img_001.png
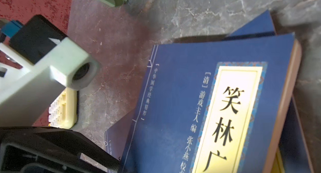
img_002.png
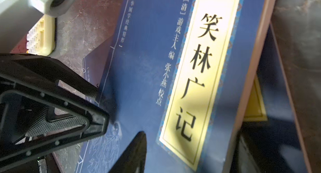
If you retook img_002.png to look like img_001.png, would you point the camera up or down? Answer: up
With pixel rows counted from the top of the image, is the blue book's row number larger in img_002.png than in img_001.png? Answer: no
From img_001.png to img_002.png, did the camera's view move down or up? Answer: down
